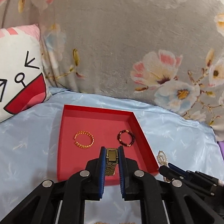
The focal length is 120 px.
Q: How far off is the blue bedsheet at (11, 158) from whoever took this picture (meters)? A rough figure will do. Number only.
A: 0.21
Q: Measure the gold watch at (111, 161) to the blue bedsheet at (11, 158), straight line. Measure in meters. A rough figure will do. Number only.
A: 0.28
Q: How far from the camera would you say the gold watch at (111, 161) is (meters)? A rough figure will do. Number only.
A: 0.11
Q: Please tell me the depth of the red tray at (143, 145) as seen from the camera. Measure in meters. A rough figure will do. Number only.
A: 0.35
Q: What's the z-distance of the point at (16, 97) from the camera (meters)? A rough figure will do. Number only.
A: 0.29
